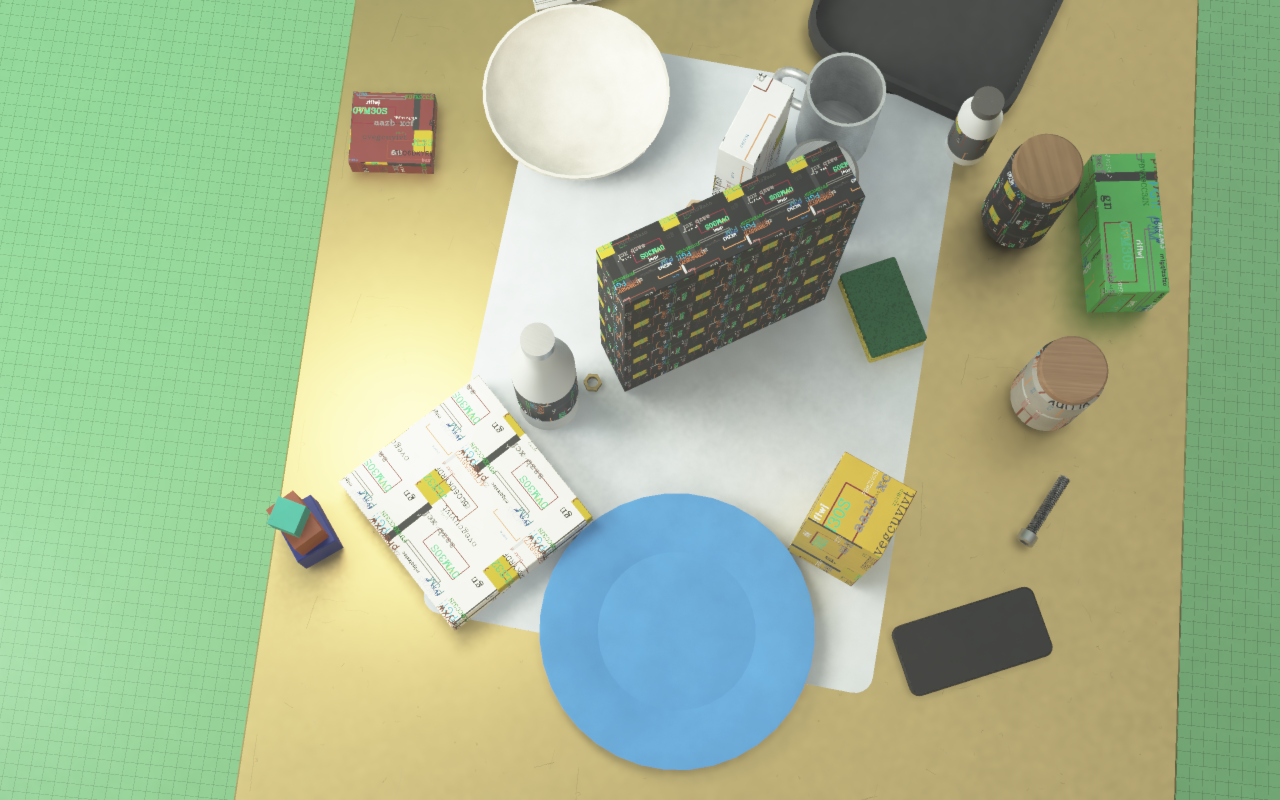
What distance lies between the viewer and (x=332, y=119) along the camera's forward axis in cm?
250.3

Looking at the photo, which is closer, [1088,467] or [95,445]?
[1088,467]

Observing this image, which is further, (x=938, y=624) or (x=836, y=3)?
(x=836, y=3)

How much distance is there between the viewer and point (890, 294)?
1697 millimetres

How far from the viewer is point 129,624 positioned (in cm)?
233.3

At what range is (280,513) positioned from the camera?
5.091 feet

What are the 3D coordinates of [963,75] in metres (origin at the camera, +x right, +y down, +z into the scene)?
(0.335, -0.336, 1.776)

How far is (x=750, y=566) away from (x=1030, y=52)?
2.021ft

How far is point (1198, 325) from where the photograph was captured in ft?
8.014

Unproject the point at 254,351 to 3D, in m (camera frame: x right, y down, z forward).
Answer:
(-0.545, -0.069, 2.422)

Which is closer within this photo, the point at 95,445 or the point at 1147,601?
the point at 1147,601

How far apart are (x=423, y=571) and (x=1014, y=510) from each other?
576mm

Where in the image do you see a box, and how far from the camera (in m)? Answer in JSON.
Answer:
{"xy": [393, 132], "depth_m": 1.730}

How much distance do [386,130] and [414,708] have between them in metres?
0.576

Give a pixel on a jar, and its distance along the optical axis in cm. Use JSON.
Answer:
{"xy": [1059, 383], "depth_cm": 158.2}

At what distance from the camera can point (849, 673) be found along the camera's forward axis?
1.637 metres

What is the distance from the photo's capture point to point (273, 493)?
7.796 feet

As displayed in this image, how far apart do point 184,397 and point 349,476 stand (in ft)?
2.794

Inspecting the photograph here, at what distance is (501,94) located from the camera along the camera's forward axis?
5.721 feet
